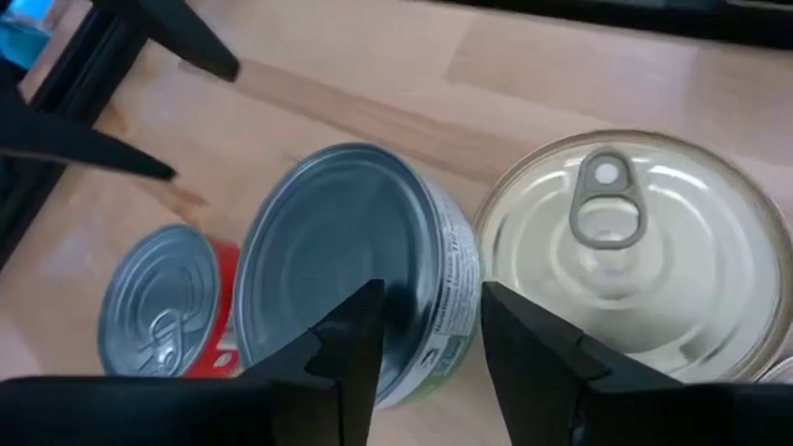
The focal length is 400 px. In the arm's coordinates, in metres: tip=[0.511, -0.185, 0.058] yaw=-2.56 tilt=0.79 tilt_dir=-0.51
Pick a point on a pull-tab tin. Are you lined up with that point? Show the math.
Pull-tab tin: pixel (620, 242)
Where the gripper would land if it went straight down: (437, 296)
Offset right in the picture ≈ 0.048 m
Offset up in the picture ≈ 0.017 m
Picture right, in the arm's axes = (cos(yaw), sin(yaw)) = (cos(-2.56), sin(-2.56)) = (-0.836, -0.549)
Picture up, in the arm's axes = (-sin(yaw), cos(yaw)) = (0.549, -0.836)
Move = offset right * picture right + offset up * picture up = 0.048 * (-0.836, -0.549) + 0.017 * (0.549, -0.836) = (-0.031, -0.041) m
Goal = tip + move = (0.511, -0.185) + (-0.031, -0.041) = (0.480, -0.226) m
Distance to move = sqrt((-0.031)^2 + (-0.041)^2) = 0.051 m
Lined up (within 0.02 m)? 0.051 >= 0.02, so no
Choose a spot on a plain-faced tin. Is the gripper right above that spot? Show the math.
Plain-faced tin: pixel (347, 248)
Where the gripper would land if it went straight down: (437, 296)
Offset right in the picture ≈ -0.025 m
Offset up in the picture ≈ 0.015 m
Picture right, in the arm's axes = (cos(yaw), sin(yaw)) = (cos(-2.56), sin(-2.56)) = (-0.836, -0.549)
Picture up, in the arm's axes = (-sin(yaw), cos(yaw)) = (0.549, -0.836)
Move = offset right * picture right + offset up * picture up = -0.025 * (-0.836, -0.549) + 0.015 * (0.549, -0.836) = (0.029, 0.001) m
Goal = tip + move = (0.511, -0.185) + (0.029, 0.001) = (0.540, -0.184) m
Distance to move = sqrt(0.029^2 + 0.001^2) = 0.029 m
Lined up (within 0.02 m)? 0.029 >= 0.02, so no
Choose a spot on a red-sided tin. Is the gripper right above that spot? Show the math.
Red-sided tin: pixel (162, 309)
Where the gripper would land if it went straight down: (437, 296)
Offset right in the picture ≈ -0.159 m
Offset up in the picture ≈ 0.009 m, ignoring height (the point only appears below the landing spot because of the viewpoint)
Picture right, in the arm's axes = (cos(yaw), sin(yaw)) = (cos(-2.56), sin(-2.56)) = (-0.836, -0.549)
Picture up, in the arm's axes = (-sin(yaw), cos(yaw)) = (0.549, -0.836)
Move = offset right * picture right + offset up * picture up = -0.159 * (-0.836, -0.549) + 0.009 * (0.549, -0.836) = (0.138, 0.080) m
Goal = tip + move = (0.511, -0.185) + (0.138, 0.080) = (0.649, -0.105) m
Distance to move = sqrt(0.138^2 + 0.080^2) = 0.160 m
Lined up (within 0.02 m)? 0.160 >= 0.02, so no
